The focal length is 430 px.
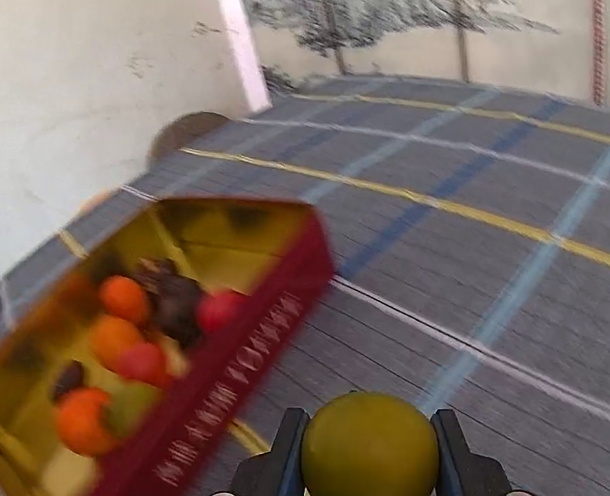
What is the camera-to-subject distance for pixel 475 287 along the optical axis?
239 mm

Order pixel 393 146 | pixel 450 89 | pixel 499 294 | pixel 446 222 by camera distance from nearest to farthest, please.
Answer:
1. pixel 499 294
2. pixel 446 222
3. pixel 393 146
4. pixel 450 89

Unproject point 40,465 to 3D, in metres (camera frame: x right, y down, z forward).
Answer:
(-0.178, 0.129, 0.214)

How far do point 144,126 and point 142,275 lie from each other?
61.50 inches

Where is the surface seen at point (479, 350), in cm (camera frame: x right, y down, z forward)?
(8.9, 5.1, 20.3)

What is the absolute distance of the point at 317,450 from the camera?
92 mm

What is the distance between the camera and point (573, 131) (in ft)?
1.289

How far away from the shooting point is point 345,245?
31.1 cm

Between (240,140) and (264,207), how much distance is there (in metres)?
0.328

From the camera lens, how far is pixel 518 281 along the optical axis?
9.21 inches

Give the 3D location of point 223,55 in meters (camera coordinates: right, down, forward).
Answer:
(-0.384, -0.870, 1.786)

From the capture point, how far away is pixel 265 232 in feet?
1.010

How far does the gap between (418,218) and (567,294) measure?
0.129 metres

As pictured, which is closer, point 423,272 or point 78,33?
point 423,272

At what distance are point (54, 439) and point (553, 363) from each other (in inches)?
12.00

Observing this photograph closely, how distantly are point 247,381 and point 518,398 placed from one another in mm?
136

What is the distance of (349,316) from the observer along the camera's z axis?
9.83 inches

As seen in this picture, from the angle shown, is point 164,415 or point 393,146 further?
point 393,146

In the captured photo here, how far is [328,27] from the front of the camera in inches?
55.18

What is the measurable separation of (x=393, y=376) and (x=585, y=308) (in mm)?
117

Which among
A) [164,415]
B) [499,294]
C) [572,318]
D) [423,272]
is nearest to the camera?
[164,415]

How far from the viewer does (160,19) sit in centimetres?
154.4

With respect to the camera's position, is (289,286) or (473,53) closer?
(289,286)
